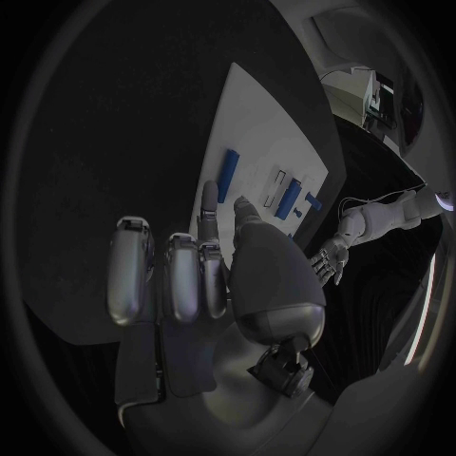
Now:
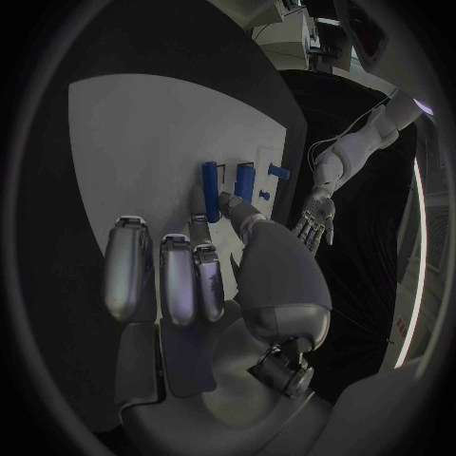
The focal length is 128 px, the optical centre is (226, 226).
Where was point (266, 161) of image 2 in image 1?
[306, 188]
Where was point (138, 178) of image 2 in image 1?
[238, 146]
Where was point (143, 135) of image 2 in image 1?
[251, 123]
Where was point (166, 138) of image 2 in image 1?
[261, 134]
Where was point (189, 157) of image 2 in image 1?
[267, 154]
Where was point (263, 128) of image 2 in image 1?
[313, 162]
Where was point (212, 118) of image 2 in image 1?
[287, 138]
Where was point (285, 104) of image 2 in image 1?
[333, 151]
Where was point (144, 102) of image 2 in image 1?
[259, 103]
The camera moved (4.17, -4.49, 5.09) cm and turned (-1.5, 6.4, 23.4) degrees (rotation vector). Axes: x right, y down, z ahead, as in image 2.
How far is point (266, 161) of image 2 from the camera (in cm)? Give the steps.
Same point in image 1: (306, 188)
Lens distortion: too large to triangulate
Depth ≈ 25.9 cm
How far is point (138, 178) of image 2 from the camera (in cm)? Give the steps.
Same point in image 1: (238, 146)
Lens distortion: too large to triangulate
Depth ≈ 9.1 cm
